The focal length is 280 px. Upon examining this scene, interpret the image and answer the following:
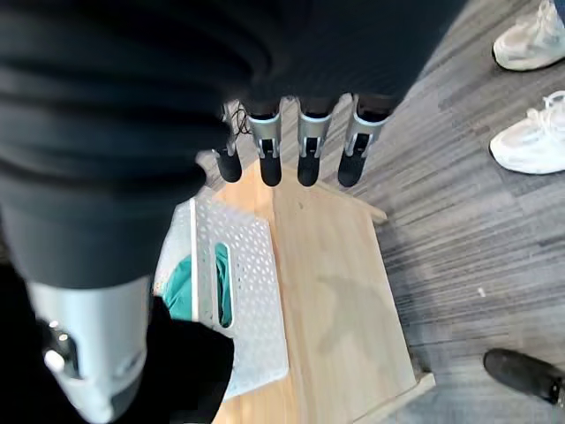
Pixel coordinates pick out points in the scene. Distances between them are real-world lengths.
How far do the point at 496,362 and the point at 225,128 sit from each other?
722 mm

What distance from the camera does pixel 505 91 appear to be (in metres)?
0.654

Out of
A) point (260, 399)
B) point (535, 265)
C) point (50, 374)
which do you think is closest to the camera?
point (50, 374)

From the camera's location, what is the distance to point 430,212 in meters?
0.712

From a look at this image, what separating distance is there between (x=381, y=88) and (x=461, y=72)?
88.9cm

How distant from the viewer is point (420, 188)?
0.741 m

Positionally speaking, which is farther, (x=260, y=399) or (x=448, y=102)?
(x=448, y=102)

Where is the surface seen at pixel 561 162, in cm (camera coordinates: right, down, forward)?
(56.3, -12.0, 53.0)

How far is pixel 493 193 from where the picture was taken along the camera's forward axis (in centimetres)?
62.9

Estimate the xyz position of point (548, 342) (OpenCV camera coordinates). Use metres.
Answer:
(0.528, 0.221, 0.519)

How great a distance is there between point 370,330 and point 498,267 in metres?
0.333

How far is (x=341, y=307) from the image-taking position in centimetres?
47.0

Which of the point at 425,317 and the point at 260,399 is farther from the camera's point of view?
the point at 425,317

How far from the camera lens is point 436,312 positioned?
2.153 ft

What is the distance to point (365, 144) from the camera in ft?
0.453

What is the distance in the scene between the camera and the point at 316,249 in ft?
1.581

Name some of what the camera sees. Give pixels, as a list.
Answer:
- white laundry basket (239,291)
- low wooden platform (330,291)

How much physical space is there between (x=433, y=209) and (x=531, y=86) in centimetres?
33.7
